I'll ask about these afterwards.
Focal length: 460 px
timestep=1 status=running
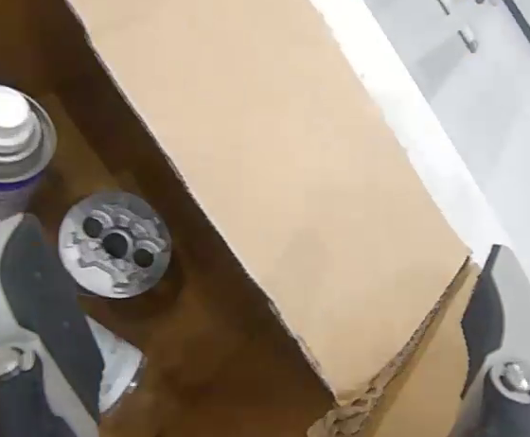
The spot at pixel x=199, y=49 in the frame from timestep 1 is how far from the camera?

18.6 cm

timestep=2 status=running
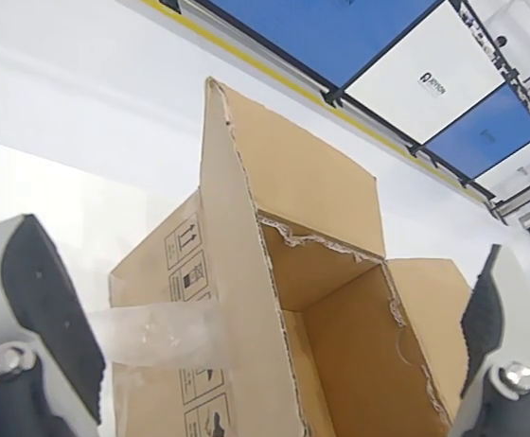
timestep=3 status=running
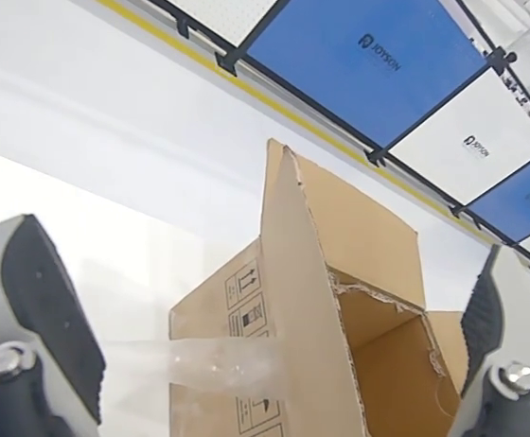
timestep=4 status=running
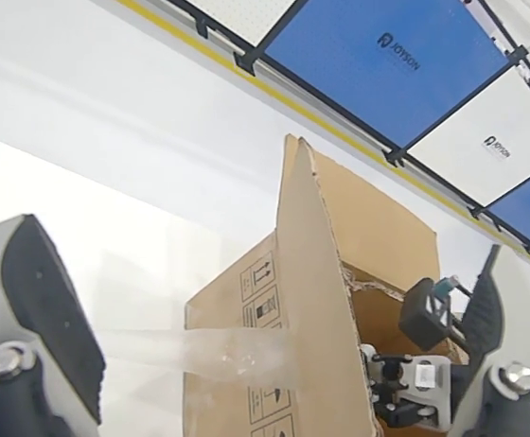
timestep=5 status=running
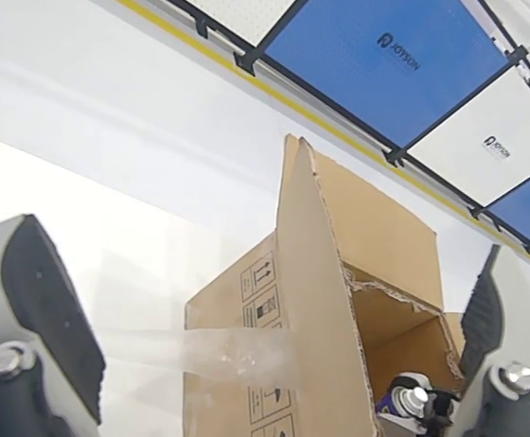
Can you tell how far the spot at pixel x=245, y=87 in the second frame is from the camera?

249.3 cm

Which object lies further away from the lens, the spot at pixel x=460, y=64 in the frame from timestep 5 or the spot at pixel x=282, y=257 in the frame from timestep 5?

The spot at pixel x=460, y=64 in the frame from timestep 5

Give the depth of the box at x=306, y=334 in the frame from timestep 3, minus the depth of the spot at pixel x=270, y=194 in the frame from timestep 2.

-13.8 cm

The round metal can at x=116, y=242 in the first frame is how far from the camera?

23.7 cm

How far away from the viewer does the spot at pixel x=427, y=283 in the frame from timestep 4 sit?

39.6 cm

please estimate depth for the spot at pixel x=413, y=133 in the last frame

323.1 cm

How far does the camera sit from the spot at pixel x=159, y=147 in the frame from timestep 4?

168.0 cm

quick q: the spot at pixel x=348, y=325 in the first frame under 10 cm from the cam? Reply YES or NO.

NO

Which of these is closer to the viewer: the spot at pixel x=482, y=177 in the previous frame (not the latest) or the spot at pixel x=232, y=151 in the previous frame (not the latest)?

The spot at pixel x=232, y=151 in the previous frame (not the latest)

